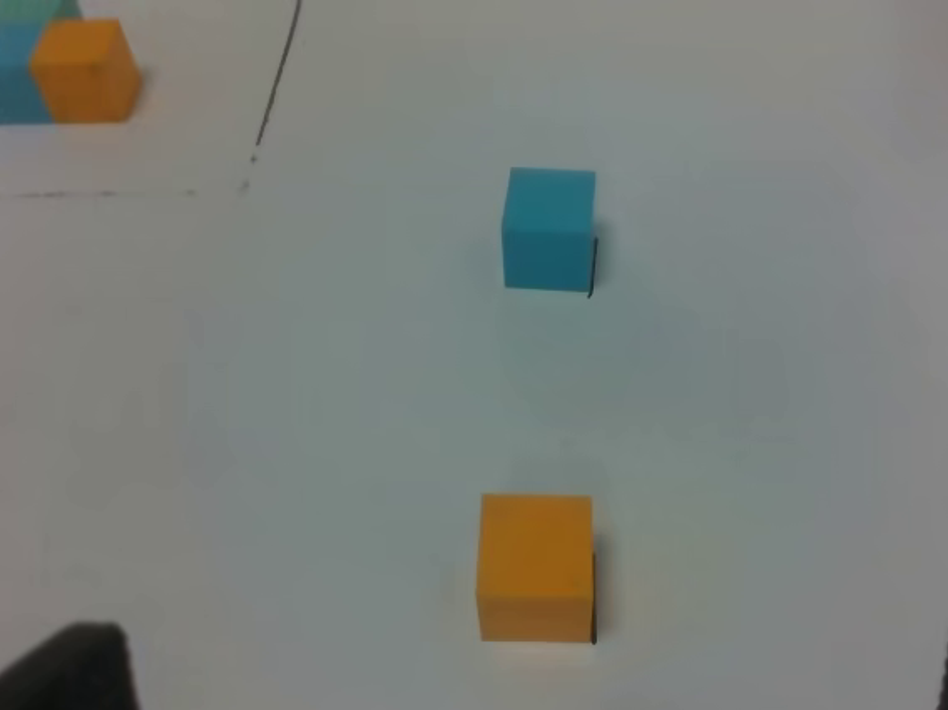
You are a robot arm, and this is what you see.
Before I do anything, I need to know how wide the blue block at (547, 228) is.
[a] 2 cm [b] 4 cm [c] 1 cm
[b] 4 cm
Which is farther out, the orange block at (537, 563) or the template cubes?
[a] the template cubes [b] the orange block
[a] the template cubes
How far do you reckon the orange block at (537, 563) is from the blue block at (547, 228)?
[a] 17 cm [b] 10 cm [c] 6 cm [d] 28 cm
[a] 17 cm
